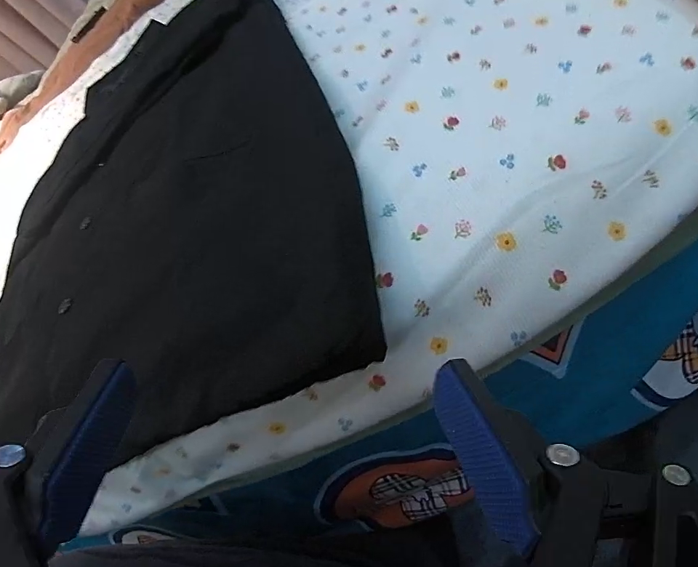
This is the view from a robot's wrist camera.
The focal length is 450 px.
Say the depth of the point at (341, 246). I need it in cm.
20.1 cm

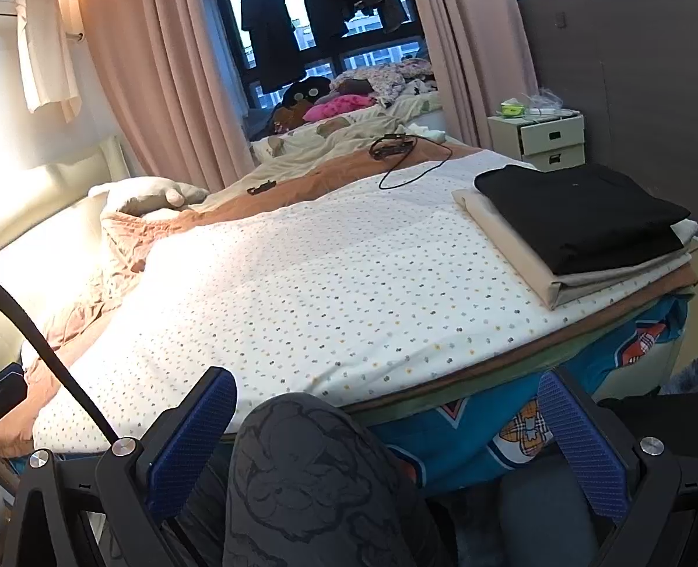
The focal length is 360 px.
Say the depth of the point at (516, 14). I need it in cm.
151.0 cm

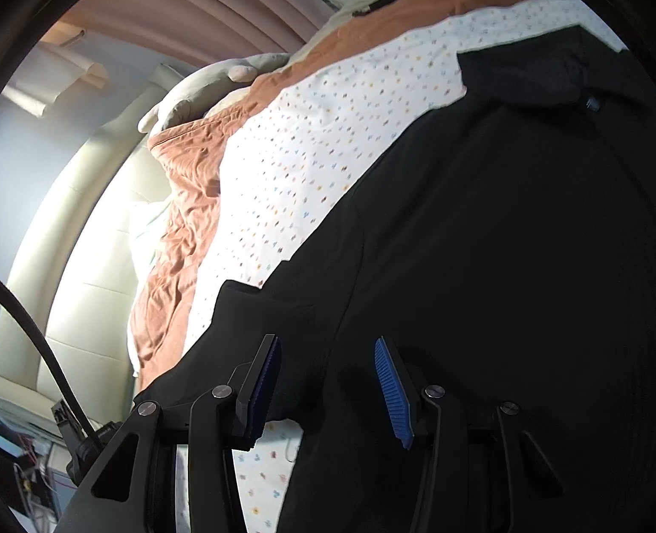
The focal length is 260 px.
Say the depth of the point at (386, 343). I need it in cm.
11.4 cm

